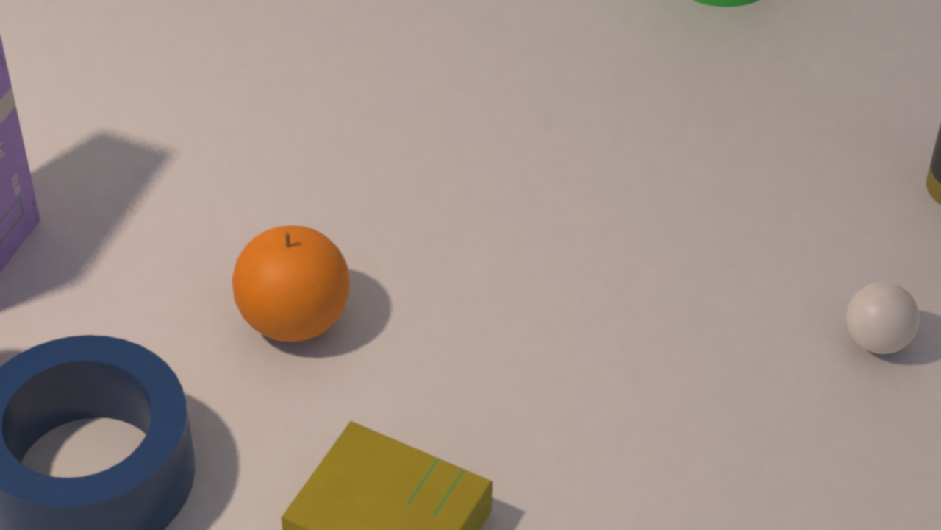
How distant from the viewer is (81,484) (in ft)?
3.193

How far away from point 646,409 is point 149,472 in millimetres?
273

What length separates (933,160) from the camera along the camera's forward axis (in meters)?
1.174

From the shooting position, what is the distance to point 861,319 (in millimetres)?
1078

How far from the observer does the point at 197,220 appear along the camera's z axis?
1.165m

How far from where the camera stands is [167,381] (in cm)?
101.9

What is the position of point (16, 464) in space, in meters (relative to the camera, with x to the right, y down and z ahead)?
(-0.227, 0.100, 0.981)

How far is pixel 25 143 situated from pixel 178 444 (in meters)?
0.300

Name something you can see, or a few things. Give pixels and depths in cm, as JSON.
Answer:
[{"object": "ball", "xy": [883, 317], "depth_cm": 107.2}]

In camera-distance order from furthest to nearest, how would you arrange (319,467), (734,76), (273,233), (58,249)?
(734,76) → (58,249) → (273,233) → (319,467)

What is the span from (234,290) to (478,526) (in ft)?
0.632

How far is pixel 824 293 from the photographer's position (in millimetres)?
1130

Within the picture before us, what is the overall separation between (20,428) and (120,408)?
0.054m

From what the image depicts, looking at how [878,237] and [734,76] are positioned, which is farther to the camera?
[734,76]

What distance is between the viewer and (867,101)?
1.242m

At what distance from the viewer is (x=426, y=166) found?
1.198 metres

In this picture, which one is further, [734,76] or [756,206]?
[734,76]

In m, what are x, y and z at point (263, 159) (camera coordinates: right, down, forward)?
(-0.127, -0.065, 1.201)
